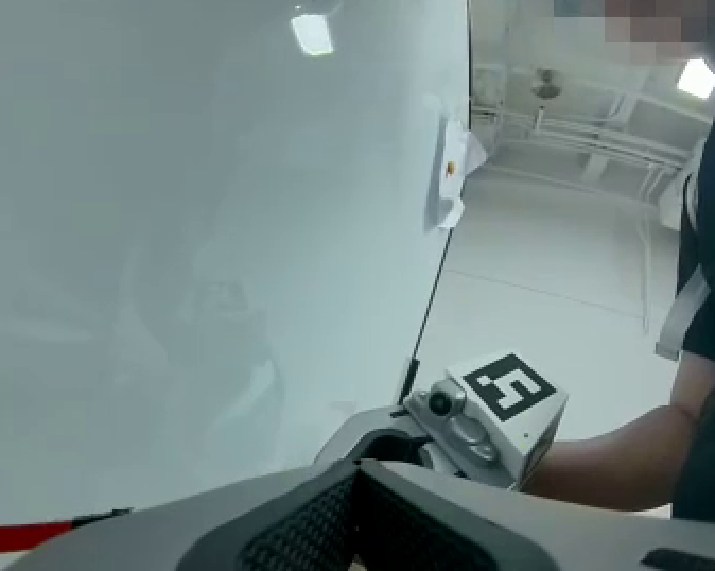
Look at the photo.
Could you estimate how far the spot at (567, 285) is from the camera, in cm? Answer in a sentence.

The distance between the lens and the spot at (567, 285) is 216.7 cm.

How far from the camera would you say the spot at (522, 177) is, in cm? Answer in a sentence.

The depth of the spot at (522, 177) is 260.2 cm.

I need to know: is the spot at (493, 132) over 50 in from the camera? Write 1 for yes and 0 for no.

1

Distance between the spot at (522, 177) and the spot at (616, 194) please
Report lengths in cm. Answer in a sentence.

The estimated distance from the spot at (616, 194) to the spot at (522, 177) is 85.3 cm.

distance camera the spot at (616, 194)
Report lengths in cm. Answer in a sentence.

The estimated depth of the spot at (616, 194) from the camera is 231.6 cm.

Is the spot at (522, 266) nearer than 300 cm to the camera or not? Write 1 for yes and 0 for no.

1

